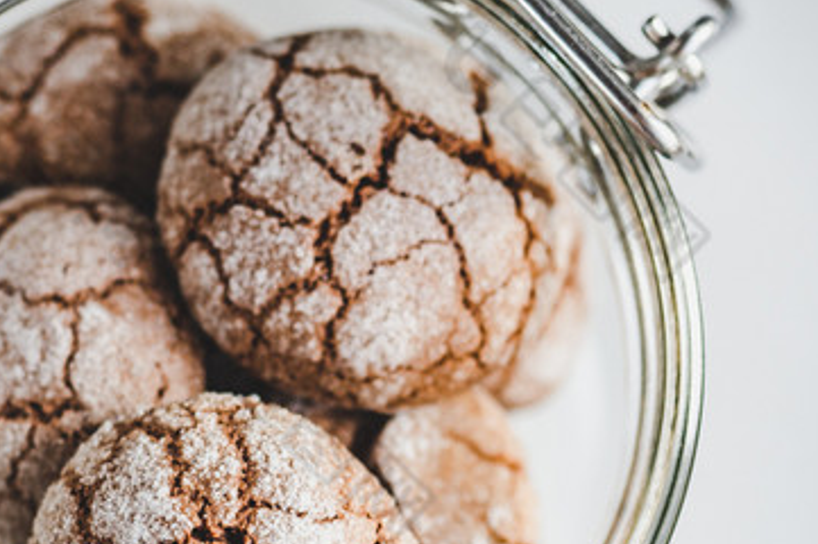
Looking at the crinkle cookie located at <354, 221>, how wide is it in mm? No need to be exact. -> About 45 millimetres.
what is distance of the crinkle cookie located at <354, 221> to the camera
Measure in mm. No need to be exact. -> 185 millimetres, roughly.
